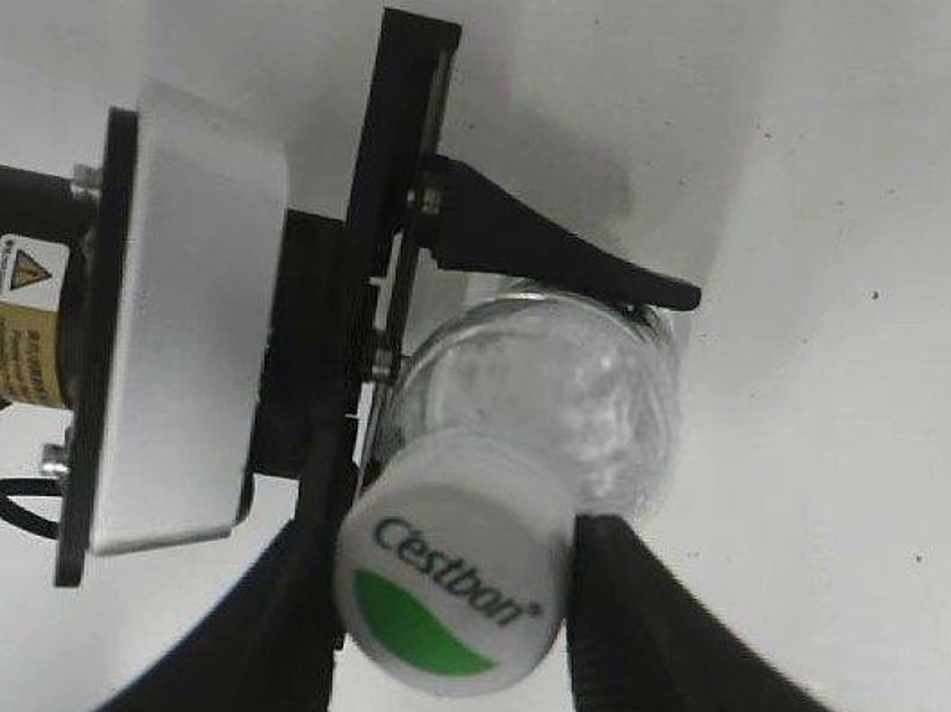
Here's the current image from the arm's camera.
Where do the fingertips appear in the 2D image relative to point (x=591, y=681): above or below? The fingertips appear above point (x=591, y=681) in the 2D image.
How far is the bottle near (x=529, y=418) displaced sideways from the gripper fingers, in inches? For the bottle near (x=529, y=418): 0.6 in right.
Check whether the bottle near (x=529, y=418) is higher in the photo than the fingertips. Yes.
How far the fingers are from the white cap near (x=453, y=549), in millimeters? Estimated at 15 mm.
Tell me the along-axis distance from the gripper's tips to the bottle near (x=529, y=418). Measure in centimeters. Looks like 5.1 cm.
